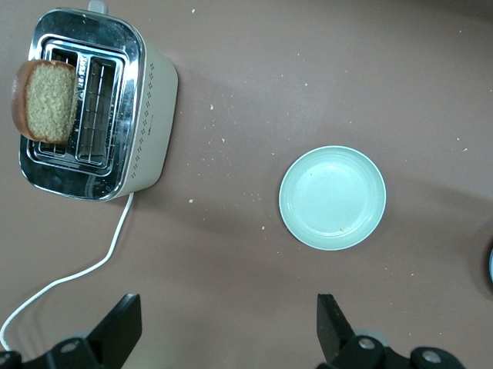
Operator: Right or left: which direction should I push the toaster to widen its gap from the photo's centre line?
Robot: left
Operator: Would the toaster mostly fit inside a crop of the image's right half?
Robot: no
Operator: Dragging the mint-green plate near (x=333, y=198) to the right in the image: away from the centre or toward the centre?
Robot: away from the centre
